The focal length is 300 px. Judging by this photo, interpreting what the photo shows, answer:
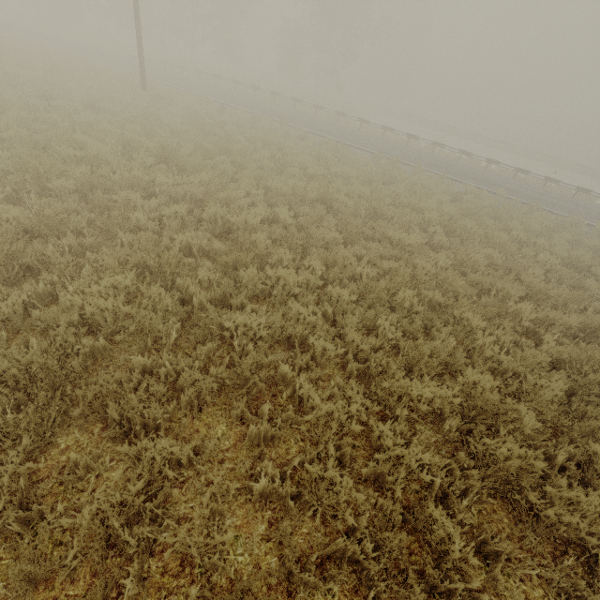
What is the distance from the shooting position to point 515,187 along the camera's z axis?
59.1 ft

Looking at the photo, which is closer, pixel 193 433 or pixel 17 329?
pixel 193 433

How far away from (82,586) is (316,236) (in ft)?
20.7

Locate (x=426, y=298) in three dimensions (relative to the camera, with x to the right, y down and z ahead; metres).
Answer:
(2.53, -0.03, 6.02)

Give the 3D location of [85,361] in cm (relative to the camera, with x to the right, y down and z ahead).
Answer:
(-259, 74, 362)

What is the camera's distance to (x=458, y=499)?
3.09m

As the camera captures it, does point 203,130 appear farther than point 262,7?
No

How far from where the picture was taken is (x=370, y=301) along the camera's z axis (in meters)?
5.61

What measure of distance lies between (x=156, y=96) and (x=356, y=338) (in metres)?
17.6

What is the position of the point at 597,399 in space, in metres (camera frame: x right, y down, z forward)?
(4.70, 1.58, 4.73)

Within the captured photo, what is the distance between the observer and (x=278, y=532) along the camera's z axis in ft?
8.82

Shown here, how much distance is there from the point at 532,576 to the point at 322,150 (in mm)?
15951

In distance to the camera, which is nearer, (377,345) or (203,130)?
(377,345)

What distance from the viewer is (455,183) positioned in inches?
650

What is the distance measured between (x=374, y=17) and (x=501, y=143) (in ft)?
111

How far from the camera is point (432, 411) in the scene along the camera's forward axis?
13.3 feet

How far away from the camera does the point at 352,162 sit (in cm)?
1445

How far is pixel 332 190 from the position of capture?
30.8 feet

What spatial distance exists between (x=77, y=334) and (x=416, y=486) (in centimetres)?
458

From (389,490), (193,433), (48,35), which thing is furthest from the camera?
(48,35)

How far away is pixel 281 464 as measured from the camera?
3281 millimetres

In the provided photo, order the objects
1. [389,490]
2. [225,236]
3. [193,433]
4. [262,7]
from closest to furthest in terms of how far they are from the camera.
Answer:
[389,490] → [193,433] → [225,236] → [262,7]
